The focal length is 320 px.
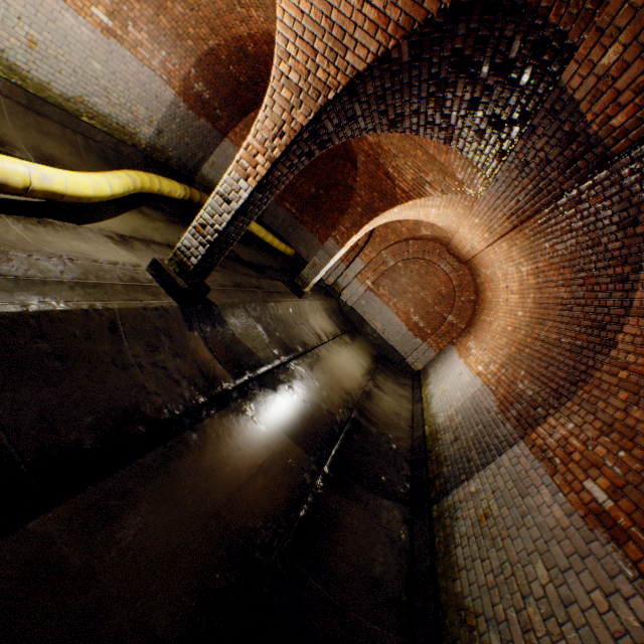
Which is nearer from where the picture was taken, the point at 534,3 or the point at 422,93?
the point at 534,3

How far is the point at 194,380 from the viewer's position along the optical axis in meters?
3.96

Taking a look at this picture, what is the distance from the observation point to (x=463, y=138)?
4.41 meters

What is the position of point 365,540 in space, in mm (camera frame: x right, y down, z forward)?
(516, 2578, 3793)

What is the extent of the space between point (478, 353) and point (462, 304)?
14.8 feet

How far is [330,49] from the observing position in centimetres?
325

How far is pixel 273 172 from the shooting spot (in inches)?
156

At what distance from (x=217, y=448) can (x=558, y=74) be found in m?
4.86

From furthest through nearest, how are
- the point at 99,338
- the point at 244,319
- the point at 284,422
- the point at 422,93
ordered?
the point at 244,319, the point at 284,422, the point at 422,93, the point at 99,338

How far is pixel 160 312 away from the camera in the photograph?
399 centimetres

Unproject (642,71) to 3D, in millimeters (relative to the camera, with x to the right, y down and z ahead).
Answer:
(2148, -1676, 2158)

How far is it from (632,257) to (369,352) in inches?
372

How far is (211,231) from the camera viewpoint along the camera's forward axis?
4.22 meters

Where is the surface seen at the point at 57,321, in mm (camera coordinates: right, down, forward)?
(-2323, -4, 2832)

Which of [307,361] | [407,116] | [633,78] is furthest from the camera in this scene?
[307,361]

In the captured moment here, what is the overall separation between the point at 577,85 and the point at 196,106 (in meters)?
8.50

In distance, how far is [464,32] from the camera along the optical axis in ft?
8.93

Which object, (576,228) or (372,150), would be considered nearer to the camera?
(576,228)

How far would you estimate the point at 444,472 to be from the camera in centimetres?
506

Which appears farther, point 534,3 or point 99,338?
point 99,338

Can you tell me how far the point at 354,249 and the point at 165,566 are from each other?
12.3m

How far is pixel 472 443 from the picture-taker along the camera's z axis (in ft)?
16.6

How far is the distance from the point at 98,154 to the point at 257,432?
22.8 feet
